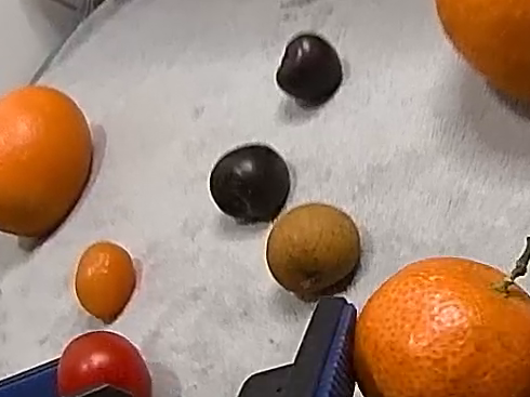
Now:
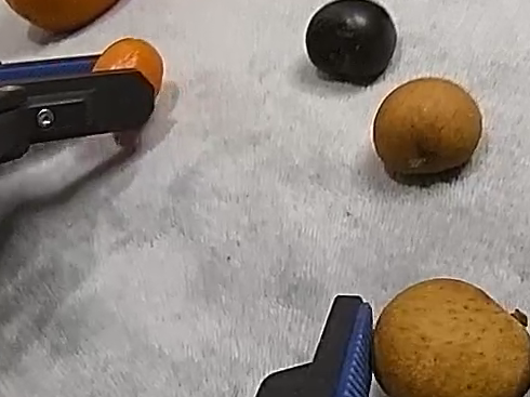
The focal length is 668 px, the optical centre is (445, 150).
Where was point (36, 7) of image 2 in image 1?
[12, 222]
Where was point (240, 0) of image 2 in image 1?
[169, 169]
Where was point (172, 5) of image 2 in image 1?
[120, 188]
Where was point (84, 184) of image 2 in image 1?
hidden
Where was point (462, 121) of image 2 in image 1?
[330, 238]
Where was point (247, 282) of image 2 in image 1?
out of view
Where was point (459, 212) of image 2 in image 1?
hidden
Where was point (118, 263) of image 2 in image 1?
out of view
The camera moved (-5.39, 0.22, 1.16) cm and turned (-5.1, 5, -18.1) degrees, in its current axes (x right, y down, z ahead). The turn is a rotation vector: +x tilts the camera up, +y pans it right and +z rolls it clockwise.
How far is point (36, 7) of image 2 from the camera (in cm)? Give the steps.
In image 1: (12, 222)
Lens distortion: too large to triangulate
Depth by eye ≈ 23.4 cm
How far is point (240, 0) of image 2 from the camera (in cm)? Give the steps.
In image 1: (169, 169)
Lens distortion: too large to triangulate
Depth by eye ≈ 23.9 cm
